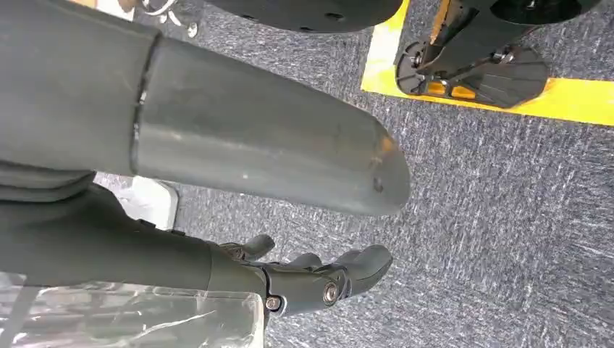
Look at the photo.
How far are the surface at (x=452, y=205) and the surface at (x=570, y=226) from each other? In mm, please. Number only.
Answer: 164
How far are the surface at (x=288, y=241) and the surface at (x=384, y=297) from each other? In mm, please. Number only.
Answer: 256
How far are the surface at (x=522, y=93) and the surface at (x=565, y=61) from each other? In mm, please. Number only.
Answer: 70
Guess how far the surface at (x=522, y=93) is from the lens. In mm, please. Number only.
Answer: 480
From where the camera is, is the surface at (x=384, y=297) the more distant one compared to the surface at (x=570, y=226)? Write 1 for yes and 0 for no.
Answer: 1
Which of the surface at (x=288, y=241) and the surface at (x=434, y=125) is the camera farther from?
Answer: surface at (x=288, y=241)
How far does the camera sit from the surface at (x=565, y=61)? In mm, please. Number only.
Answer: 462
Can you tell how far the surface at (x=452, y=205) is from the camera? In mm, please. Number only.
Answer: 553
